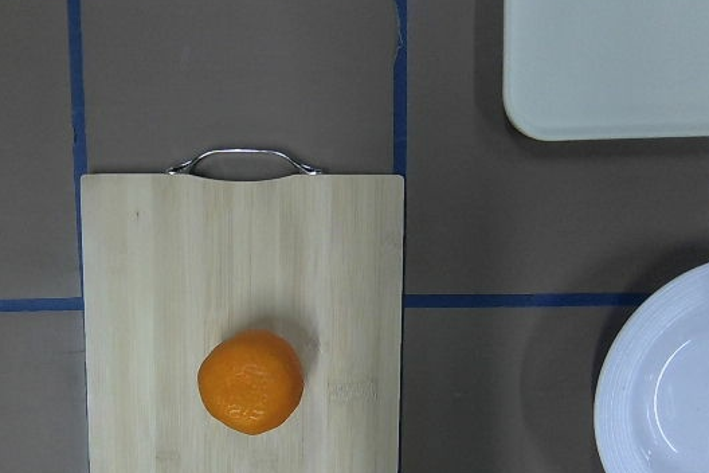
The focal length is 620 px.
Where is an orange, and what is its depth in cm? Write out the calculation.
Location: (251, 380)
Opposite edges: (219, 421), (287, 340)
Size in the image = √((287 − 219)² + (421 − 340)²) = 106 px
True size ≈ 7.3 cm
Distance = focal length × true size / size in the image = 620 × 7.3 / 106 = 42.7 cm
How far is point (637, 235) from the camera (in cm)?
46.6
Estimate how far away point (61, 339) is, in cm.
49.3
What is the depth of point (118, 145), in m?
0.474
